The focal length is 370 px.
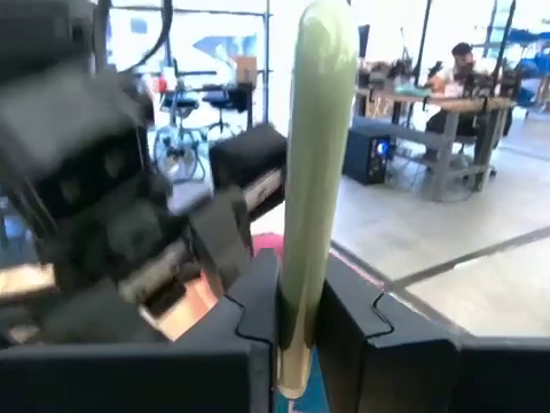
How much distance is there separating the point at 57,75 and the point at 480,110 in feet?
11.51

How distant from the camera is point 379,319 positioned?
6.7cm

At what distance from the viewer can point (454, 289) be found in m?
2.10

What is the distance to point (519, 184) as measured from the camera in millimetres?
3678

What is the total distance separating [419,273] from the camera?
2.23 metres

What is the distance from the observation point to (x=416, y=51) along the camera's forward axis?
4.02 metres

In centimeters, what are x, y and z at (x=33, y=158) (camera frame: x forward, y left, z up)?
(12.8, 8.5, 1.7)

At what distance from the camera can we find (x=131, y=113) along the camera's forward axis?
14.2 centimetres

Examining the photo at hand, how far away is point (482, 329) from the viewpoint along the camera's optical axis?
180.5 centimetres

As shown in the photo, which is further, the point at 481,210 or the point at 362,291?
the point at 481,210

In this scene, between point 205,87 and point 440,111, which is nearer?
point 440,111

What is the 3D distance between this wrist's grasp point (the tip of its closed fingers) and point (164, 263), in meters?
0.09

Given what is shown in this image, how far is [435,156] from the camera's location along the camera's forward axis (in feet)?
11.31

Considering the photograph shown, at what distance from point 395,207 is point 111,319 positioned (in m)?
3.19

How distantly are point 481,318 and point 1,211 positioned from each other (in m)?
3.05

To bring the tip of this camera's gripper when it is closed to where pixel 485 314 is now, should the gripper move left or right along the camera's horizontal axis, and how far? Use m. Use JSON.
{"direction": "right", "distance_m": 1.051}

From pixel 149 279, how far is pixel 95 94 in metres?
0.08

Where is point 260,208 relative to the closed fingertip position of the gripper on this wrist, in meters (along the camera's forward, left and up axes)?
(0.106, 0.015, 0.017)

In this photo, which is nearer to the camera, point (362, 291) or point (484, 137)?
point (362, 291)

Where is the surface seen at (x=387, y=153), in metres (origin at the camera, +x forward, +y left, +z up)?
(3.578, -1.070, 0.508)

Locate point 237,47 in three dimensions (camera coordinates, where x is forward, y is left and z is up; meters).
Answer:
(4.535, 0.459, 1.946)

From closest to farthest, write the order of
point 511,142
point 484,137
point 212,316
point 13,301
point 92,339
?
point 212,316
point 92,339
point 13,301
point 484,137
point 511,142

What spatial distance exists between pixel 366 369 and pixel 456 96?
11.825 feet

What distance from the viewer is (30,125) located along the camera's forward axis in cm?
12.9

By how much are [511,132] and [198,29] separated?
14.398 ft

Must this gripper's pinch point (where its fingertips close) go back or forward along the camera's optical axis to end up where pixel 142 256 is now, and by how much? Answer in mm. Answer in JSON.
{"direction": "forward", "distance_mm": 56}

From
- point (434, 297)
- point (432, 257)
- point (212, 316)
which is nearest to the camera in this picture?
point (212, 316)
